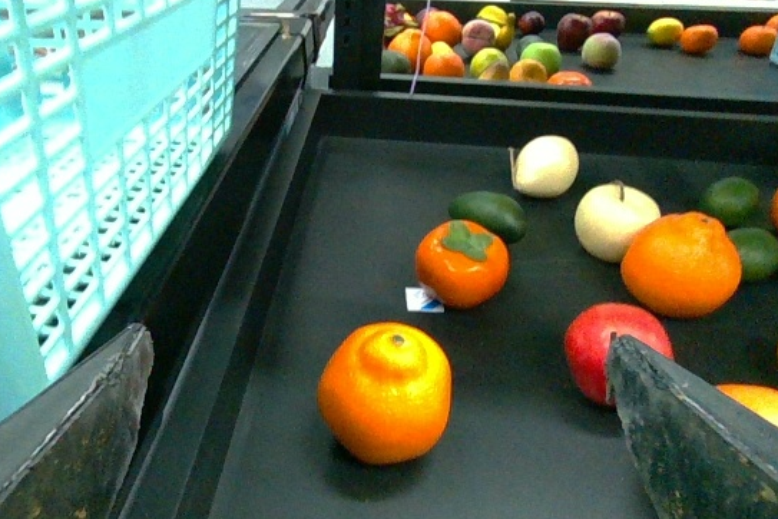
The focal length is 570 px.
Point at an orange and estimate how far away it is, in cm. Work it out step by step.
Location: (387, 392)
Opposite edges: (339, 443), (437, 344)
Apparent span = √((437 − 339)² + (443 − 344)²) = 139 px
Actual span ≈ 10.4 cm
Distance = focal length × actual span ÷ apparent span = 570 × 10.4 ÷ 139 = 42.6 cm
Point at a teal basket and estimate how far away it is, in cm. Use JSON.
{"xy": [43, 138], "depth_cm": 21.3}
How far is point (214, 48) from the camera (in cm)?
43.3
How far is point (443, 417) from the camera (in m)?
0.420
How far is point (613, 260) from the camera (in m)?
0.652
